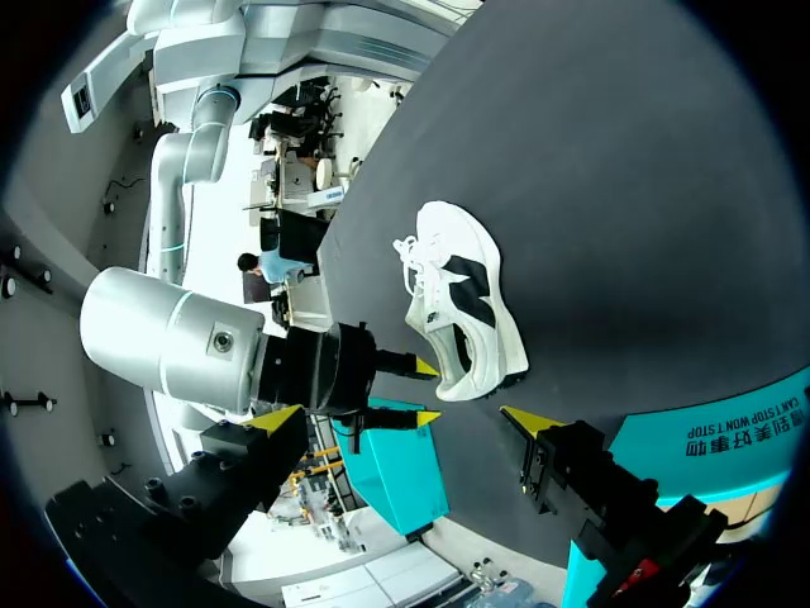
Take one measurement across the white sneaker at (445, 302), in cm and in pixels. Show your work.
True size ≈ 12.7 cm
Endpoints: (407, 312), (499, 288)
Size in the image = √((499 - 407)² + (312 - 288)²) = 95 px
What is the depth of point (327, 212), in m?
3.30
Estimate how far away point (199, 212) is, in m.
2.72
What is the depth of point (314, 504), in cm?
255.6
